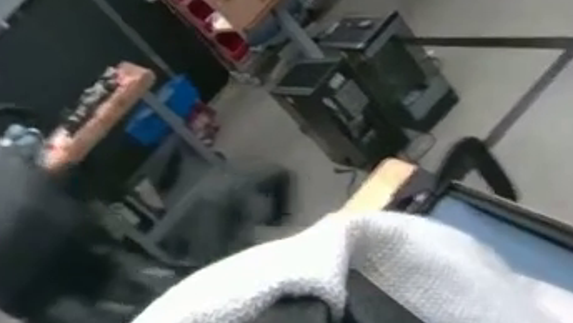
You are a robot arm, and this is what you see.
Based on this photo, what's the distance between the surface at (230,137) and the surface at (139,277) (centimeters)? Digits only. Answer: 400.3
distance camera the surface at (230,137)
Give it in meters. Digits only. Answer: 4.255
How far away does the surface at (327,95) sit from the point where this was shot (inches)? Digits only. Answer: 93.1
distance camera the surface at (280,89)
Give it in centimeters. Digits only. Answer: 261.9
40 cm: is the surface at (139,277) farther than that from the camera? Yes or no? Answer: no
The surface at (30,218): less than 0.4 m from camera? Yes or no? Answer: yes
